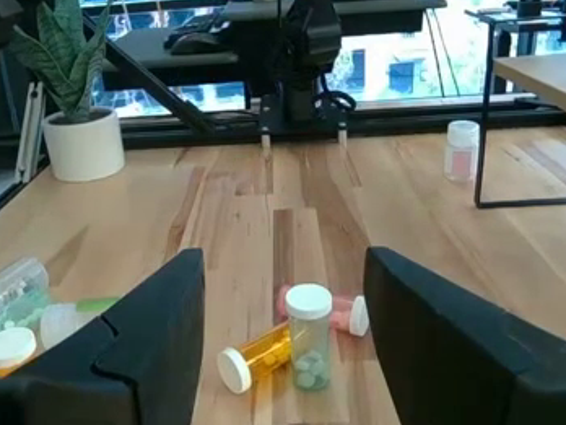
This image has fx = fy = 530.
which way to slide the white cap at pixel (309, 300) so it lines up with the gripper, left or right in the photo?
left

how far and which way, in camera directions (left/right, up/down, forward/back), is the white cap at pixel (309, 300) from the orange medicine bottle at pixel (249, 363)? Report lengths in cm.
3.3 to the right, 4.5 up and 2.8 back

